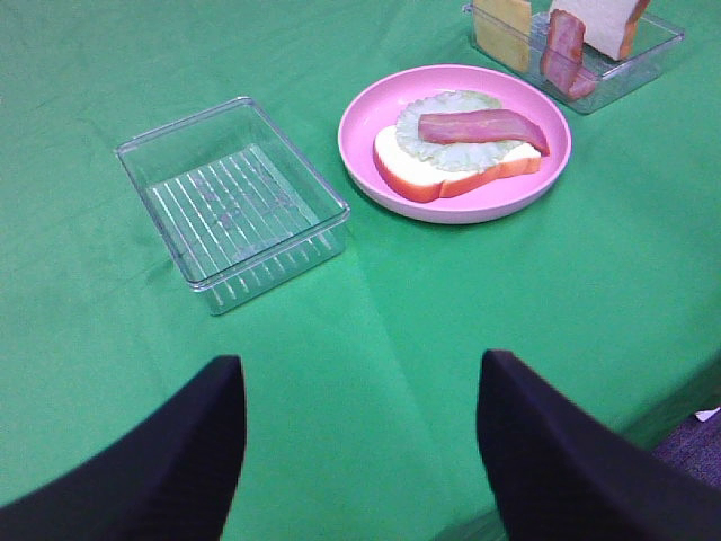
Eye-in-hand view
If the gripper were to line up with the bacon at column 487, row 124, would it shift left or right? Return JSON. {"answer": "right"}
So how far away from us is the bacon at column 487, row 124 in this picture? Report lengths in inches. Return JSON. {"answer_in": 20.4}
